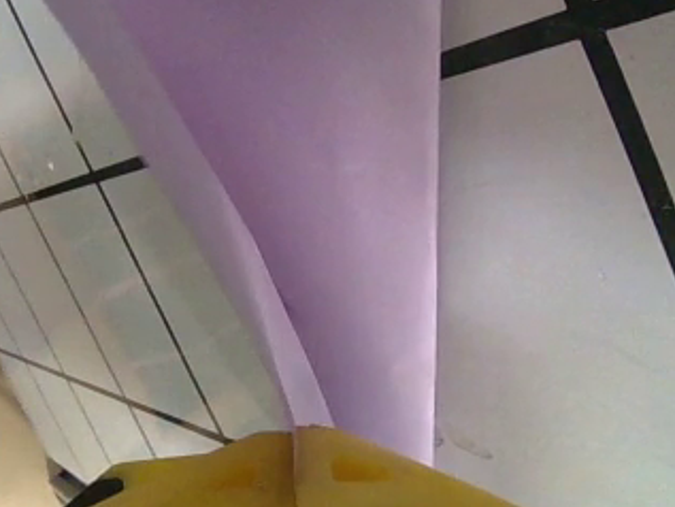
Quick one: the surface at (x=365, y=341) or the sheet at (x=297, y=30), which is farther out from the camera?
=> the surface at (x=365, y=341)
